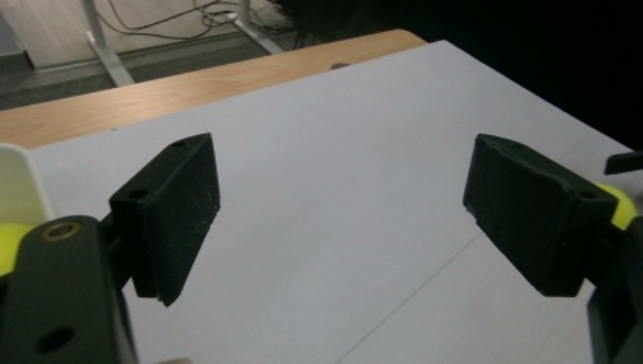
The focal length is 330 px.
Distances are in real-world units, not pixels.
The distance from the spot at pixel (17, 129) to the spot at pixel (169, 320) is 28.4 centimetres.
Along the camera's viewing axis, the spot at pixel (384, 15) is 146.7 centimetres out.
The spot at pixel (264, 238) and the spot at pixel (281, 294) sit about 5.1 centimetres from each other.
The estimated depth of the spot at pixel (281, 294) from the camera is 24.8 centimetres.
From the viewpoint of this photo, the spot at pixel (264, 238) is 27.8 centimetres away.
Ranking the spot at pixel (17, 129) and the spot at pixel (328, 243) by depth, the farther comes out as the spot at pixel (17, 129).
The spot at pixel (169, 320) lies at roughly 22.0 centimetres from the camera.
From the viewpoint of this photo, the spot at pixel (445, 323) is 25.8 centimetres away.
